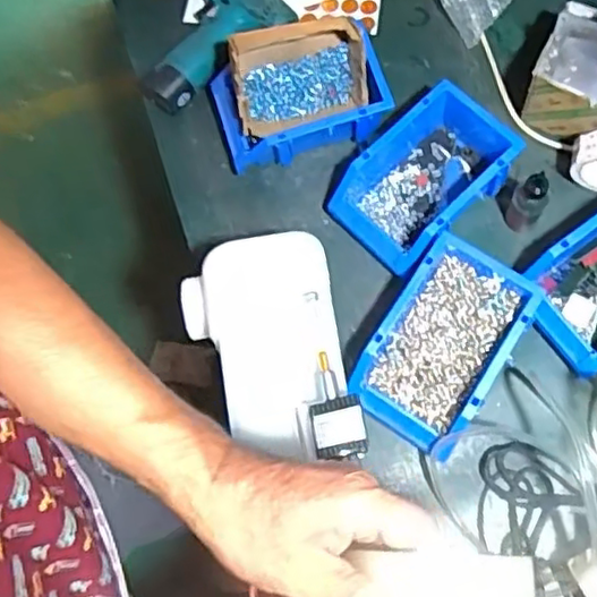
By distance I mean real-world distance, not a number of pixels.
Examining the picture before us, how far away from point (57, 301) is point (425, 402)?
0.387m

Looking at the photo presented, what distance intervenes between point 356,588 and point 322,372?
0.248 metres

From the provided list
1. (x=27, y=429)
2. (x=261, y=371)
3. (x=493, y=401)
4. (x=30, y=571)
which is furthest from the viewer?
(x=493, y=401)

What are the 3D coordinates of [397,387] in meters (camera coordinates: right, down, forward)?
(0.095, 0.083, 0.688)

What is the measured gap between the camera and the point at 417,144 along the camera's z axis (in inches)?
30.50

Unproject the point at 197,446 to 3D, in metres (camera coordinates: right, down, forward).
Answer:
(-0.054, 0.080, 0.415)

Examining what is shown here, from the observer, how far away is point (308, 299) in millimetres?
639

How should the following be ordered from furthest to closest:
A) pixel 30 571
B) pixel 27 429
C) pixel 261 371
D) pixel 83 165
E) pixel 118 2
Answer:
pixel 83 165
pixel 118 2
pixel 261 371
pixel 27 429
pixel 30 571

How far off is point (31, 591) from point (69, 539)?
0.037 metres

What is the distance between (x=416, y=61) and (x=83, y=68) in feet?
3.548

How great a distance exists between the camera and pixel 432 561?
40.8cm

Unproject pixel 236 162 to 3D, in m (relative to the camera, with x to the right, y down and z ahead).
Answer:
(-0.067, -0.150, 0.777)

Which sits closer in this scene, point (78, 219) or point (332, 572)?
point (332, 572)

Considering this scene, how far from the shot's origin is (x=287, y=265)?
25.53 inches

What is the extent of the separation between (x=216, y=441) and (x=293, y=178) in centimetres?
43.3

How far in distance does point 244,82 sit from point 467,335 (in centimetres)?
34.9

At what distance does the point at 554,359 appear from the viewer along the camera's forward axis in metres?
0.719

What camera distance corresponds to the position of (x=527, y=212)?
69.3 cm

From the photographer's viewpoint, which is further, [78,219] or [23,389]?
[78,219]

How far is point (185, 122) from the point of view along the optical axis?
0.824 m

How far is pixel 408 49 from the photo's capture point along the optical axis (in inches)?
32.75

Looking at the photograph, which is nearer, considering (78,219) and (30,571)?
(30,571)

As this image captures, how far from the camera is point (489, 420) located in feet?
2.349
